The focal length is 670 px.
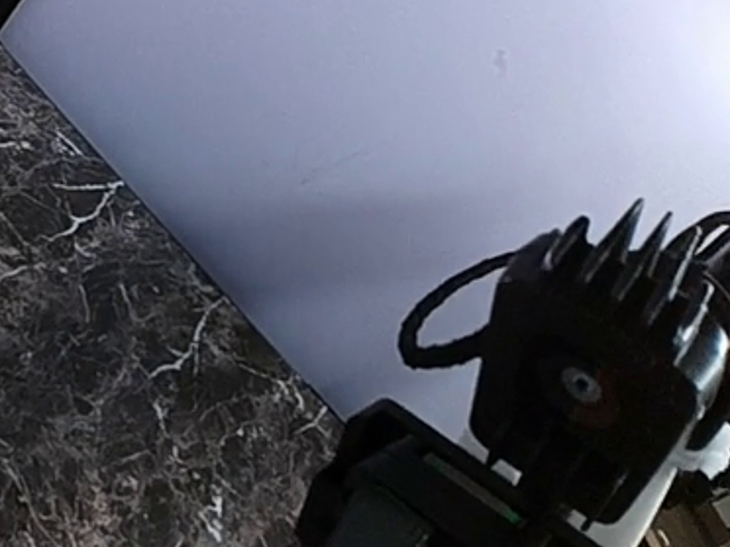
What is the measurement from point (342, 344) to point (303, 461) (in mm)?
194

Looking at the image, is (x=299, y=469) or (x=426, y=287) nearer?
(x=299, y=469)

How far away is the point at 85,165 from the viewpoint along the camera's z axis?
2.217ft

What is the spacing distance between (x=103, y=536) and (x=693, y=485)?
0.35 meters

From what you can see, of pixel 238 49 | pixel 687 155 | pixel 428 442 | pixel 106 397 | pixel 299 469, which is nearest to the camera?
pixel 428 442

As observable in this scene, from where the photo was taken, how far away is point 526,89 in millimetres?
693

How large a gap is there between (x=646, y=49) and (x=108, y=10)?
0.63 m

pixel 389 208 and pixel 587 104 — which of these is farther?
pixel 389 208

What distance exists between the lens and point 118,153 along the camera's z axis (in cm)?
79.4

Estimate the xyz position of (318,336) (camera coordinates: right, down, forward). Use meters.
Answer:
(-0.055, 0.076, 0.810)

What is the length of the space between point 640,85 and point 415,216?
292mm

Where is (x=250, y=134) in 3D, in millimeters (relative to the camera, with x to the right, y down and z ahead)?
(-130, -161, 759)

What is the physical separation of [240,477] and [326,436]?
0.570 ft

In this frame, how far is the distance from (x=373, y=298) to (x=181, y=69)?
353 mm

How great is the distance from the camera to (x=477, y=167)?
0.73 meters

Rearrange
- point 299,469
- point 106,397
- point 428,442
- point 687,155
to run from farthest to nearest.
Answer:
point 687,155, point 299,469, point 106,397, point 428,442

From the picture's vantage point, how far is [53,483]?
1.287ft

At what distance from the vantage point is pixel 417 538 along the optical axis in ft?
0.46

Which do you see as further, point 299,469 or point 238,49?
point 238,49

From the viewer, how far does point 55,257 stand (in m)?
0.54

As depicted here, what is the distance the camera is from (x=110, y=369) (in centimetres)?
51.0

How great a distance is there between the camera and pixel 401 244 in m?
0.76

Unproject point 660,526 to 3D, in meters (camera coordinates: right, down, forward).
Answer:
(1.822, 1.469, 3.614)
